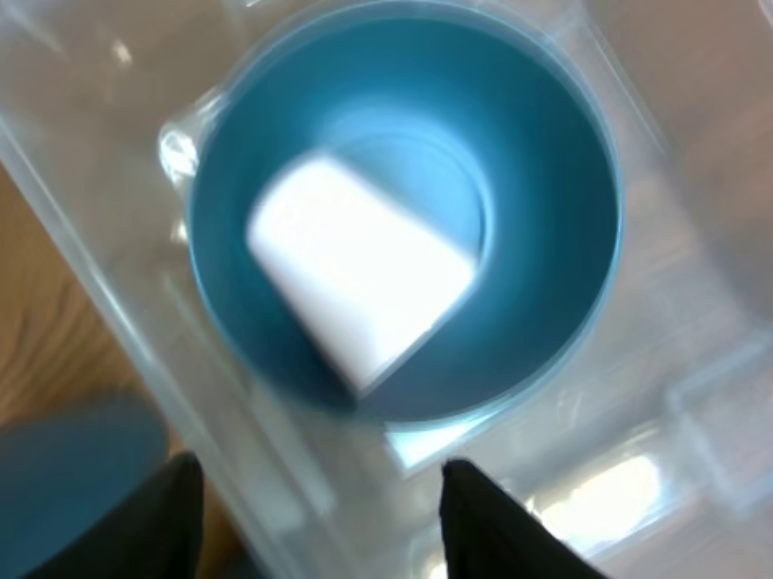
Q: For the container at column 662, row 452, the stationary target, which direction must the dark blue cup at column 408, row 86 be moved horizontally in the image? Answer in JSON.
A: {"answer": "right"}
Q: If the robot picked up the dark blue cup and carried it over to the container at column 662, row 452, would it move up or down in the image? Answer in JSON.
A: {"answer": "down"}
